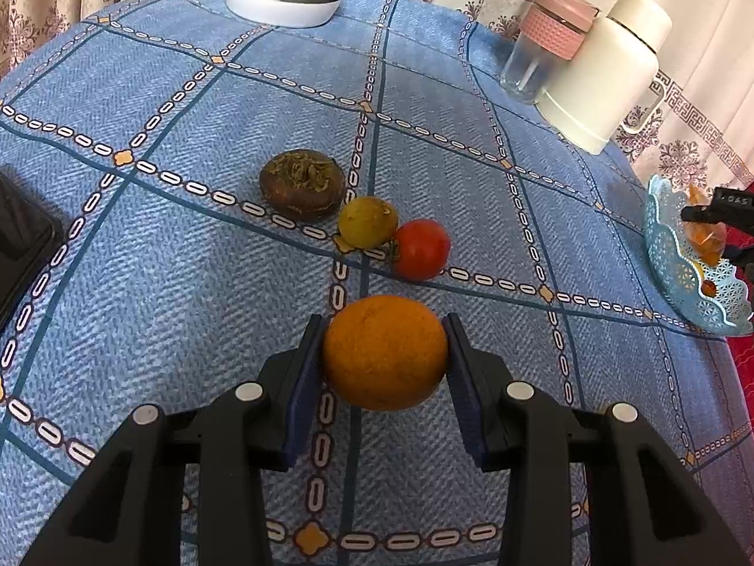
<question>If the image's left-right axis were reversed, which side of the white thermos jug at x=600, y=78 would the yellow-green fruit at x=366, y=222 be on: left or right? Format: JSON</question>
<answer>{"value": "right"}</answer>
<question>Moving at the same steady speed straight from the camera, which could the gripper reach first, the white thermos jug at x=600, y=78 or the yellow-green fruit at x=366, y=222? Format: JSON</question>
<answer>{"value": "the yellow-green fruit"}</answer>
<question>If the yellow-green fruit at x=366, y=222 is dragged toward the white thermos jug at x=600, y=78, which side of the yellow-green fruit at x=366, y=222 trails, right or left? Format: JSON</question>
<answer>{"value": "left"}</answer>
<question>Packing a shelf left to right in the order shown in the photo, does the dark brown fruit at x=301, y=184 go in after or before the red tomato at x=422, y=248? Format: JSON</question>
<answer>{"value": "before"}</answer>
